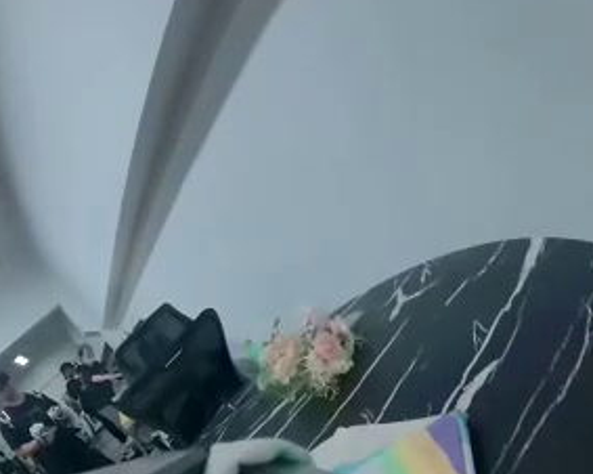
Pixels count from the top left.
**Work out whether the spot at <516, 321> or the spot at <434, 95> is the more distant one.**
The spot at <434, 95>.

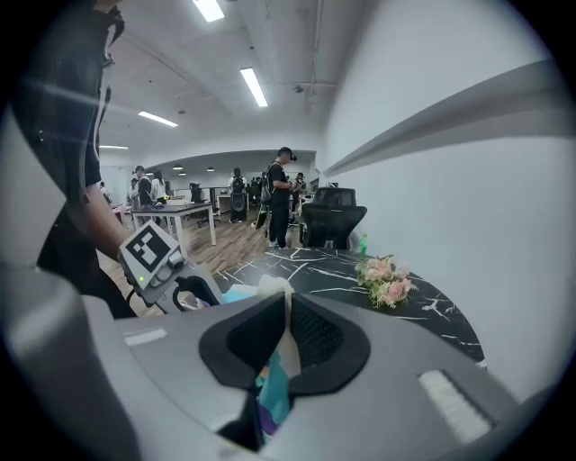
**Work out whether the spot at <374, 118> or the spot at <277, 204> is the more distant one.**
The spot at <277, 204>.

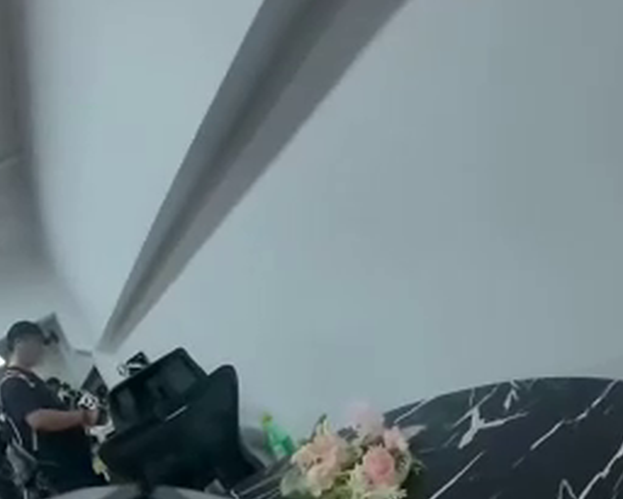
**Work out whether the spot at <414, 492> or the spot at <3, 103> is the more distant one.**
The spot at <3, 103>.

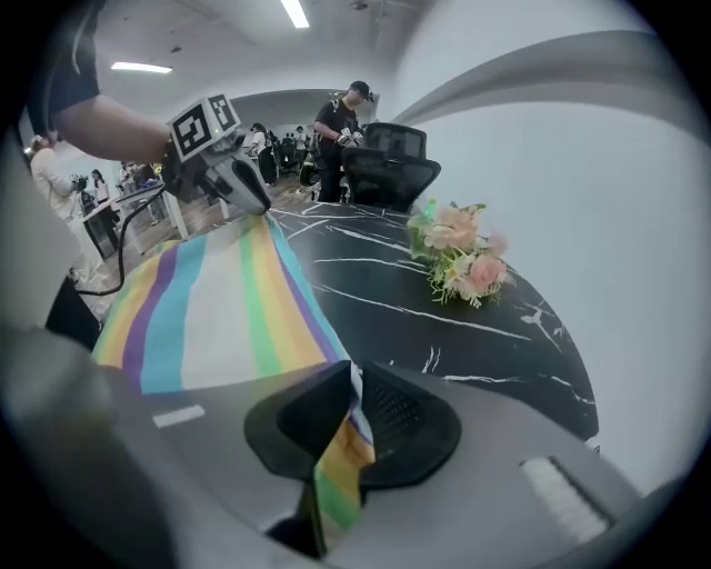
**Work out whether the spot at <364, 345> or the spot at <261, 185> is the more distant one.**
The spot at <261, 185>.

